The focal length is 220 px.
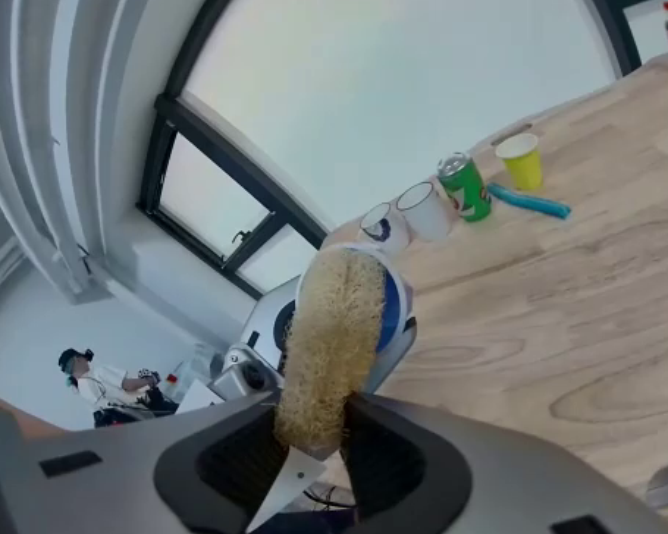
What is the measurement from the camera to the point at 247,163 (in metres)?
1.008

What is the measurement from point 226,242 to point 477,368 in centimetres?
164.8

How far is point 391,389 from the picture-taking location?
10.86 inches

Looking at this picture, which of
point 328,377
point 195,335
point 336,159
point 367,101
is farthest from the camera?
point 195,335

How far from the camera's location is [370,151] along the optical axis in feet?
2.980

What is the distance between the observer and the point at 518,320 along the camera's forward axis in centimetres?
21.7

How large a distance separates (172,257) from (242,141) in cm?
107.1

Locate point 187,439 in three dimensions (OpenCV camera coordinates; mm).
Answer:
(-46, 54, 49)

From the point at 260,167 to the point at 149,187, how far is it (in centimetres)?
89.4

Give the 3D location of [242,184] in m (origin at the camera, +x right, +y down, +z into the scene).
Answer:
(-0.457, -0.430, 1.046)

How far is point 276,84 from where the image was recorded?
2.529 ft

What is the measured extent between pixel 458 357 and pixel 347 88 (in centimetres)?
95.0

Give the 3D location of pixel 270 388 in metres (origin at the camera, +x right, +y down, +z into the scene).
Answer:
(-0.040, 0.078, 0.127)

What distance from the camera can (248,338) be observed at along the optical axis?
153mm

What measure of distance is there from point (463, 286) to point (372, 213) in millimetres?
241

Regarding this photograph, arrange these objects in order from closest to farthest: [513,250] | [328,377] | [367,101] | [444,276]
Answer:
[328,377]
[513,250]
[444,276]
[367,101]

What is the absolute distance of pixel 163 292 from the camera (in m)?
1.695

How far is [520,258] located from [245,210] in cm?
132.3

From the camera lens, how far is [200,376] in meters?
1.449

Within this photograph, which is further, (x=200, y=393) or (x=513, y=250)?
(x=513, y=250)

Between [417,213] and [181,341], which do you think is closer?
[417,213]

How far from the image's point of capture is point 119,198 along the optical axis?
1.055 m

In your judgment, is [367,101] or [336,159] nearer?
[367,101]
